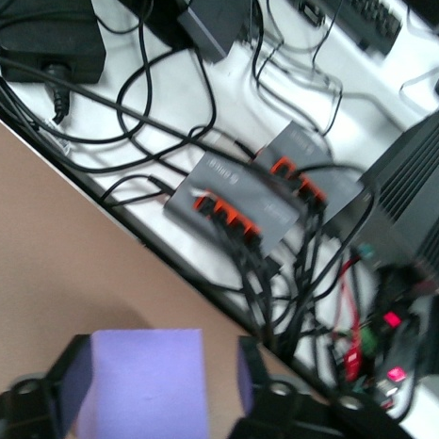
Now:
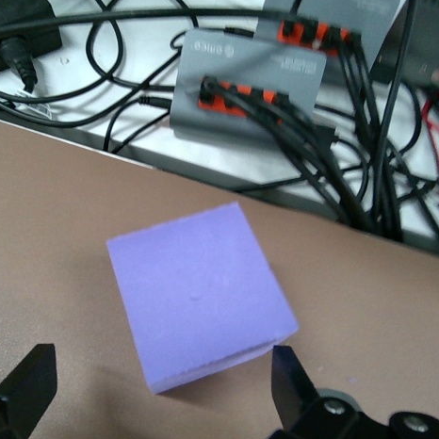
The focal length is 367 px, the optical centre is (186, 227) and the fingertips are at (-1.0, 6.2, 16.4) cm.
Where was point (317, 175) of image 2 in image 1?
[254, 296]
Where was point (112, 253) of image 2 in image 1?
[99, 343]
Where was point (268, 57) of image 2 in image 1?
[258, 198]
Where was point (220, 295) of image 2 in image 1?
[166, 401]
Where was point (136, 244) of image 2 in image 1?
[119, 340]
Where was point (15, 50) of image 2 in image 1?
[59, 80]
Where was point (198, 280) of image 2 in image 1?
[154, 384]
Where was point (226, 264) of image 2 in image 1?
[177, 377]
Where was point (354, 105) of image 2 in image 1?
[302, 245]
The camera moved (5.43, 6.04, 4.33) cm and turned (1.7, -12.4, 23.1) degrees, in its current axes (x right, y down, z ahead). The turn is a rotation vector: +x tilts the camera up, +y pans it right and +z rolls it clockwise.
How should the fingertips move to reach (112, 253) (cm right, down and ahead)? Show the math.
Same point in image 1: (99, 343)
Lens distortion: small
Without the rotation = (99, 343) rotated by (-1.7, 12.4, -23.1) degrees = (231, 362)
Shift in x = 231 - 112 = 119 px
Pixels from centre = 231 - 186 = 45 px
Depth = (focal length * move right - pixels from centre * move ahead) / shift = (367 * 5.43 - 45 * 4.33) / 119 = (1992.81 - 194.85) / 119 = 1797.96 / 119 = 15.1 cm
Right of the camera = (x - centre x) * depth / focal length = (112 - 186) * 15.1 / 367 = -3.0 cm
Down from the camera = (y - centre y) * depth / focal length = (253 - 227) * 15.1 / 367 = 1.1 cm
Offset = (right, down, depth) - fingertips = (-3.0, 1.1, 15.1) - (-1.0, 6.2, 16.4) = (-2.0, -5.1, -1.3) cm
Between the fingers? no
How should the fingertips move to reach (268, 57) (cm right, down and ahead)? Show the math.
Same point in image 1: (258, 198)
Lens distortion: small
Without the rotation = (258, 198) rotated by (-1.7, 12.4, -23.1) degrees = (326, 163)
Shift in y = 163 - 57 = 106 px
Pixels from centre = 163 - 227 = -64 px
Depth = (focal length * move down - pixels from centre * move ahead) / shift = (367 * 6.04 - (-64) * 4.33) / 106 = (2216.68 - (-277.12)) / 106 = 2493.8 / 106 = 23.5 cm
Right of the camera = (x - centre x) * depth / focal length = (268 - 186) * 23.5 / 367 = 5.3 cm
Down from the camera = (y - centre y) * depth / focal length = (57 - 227) * 23.5 / 367 = -10.9 cm
Offset = (right, down, depth) - fingertips = (5.3, -10.9, 23.5) - (-1.0, 6.2, 16.4) = (6.3, -17.1, 7.1) cm
Between the fingers? no
